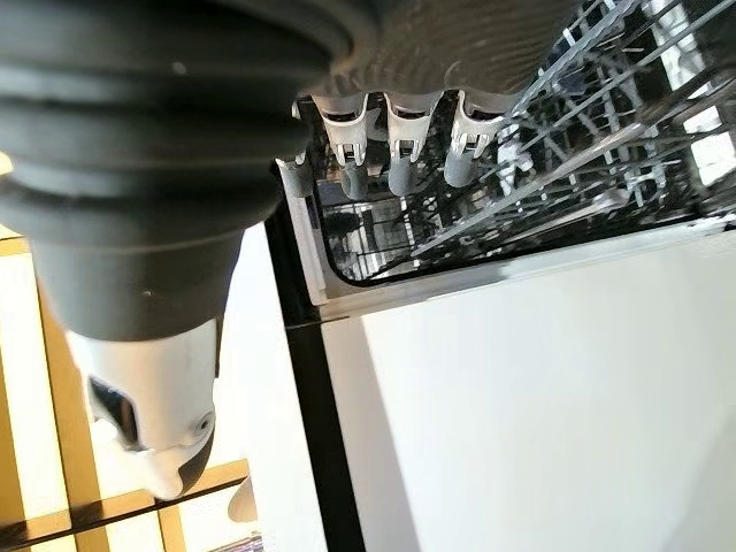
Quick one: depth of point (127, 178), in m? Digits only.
0.05
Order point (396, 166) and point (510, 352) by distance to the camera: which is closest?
point (396, 166)
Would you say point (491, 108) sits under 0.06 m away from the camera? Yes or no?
no
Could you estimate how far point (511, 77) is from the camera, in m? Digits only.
0.08
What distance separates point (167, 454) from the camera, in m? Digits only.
0.09
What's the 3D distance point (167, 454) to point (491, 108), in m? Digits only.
0.14
